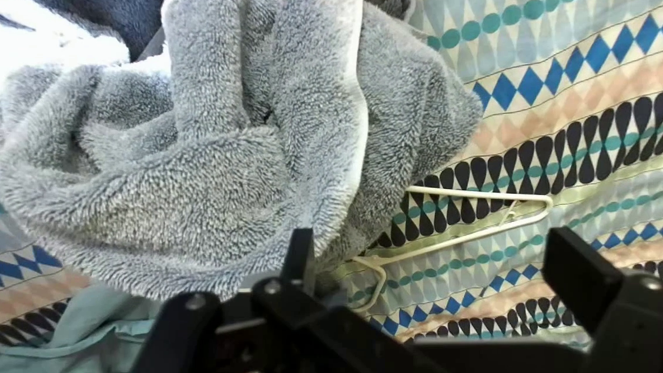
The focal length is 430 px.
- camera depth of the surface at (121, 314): 53 cm
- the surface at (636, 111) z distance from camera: 45 cm
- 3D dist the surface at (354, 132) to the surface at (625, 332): 13 cm
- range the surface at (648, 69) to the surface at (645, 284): 41 cm
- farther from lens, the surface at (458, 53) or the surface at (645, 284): the surface at (458, 53)
